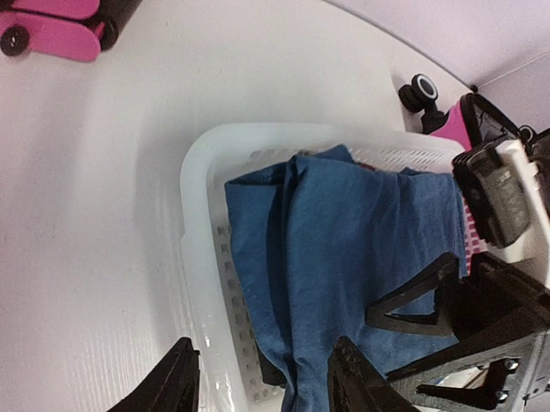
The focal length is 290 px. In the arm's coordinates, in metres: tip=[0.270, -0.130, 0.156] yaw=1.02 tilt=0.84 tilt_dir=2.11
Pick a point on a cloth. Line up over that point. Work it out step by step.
Cloth: at (331, 232)
Spot straight below the gripper: (219, 331)
Gap right in the picture ≈ 0.076 m
Gap up in the picture ≈ 0.057 m
Picture right, in the arm's axes = (cos(yaw), sin(yaw)) = (cos(1.02), sin(1.02)) = (0.523, 0.852)
Picture up, in the arm's axes = (-sin(yaw), cos(yaw)) = (-0.852, 0.523)
Move = gap right × picture right + gap up × picture up = 0.076 × (0.523, 0.852) + 0.057 × (-0.852, 0.523) = (-0.009, 0.095) m
Target = tip + move = (0.270, -0.130) + (-0.009, 0.095) = (0.261, -0.035) m
Length of the move = √((-0.009)² + 0.095²) = 0.095 m
Lined up before the move (within 0.02 m)? 0.095 ≥ 0.02, so no
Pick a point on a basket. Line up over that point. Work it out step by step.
Basket: at (232, 150)
Spot straight below the gripper: (219, 331)
Gap right in the picture ≈ 0.006 m
Gap up in the picture ≈ 0.100 m
Picture right, in the arm's axes = (cos(yaw), sin(yaw)) = (cos(1.02), sin(1.02)) = (0.523, 0.852)
Picture up, in the arm's axes = (-sin(yaw), cos(yaw)) = (-0.852, 0.523)
Move = gap right × picture right + gap up × picture up = 0.006 × (0.523, 0.852) + 0.100 × (-0.852, 0.523) = (-0.082, 0.057) m
Target = tip + move = (0.270, -0.130) + (-0.082, 0.057) = (0.188, -0.073) m
Length of the move = √((-0.082)² + 0.057²) = 0.100 m
Lined up before the move (within 0.02 m)? 0.100 ≥ 0.02, so no
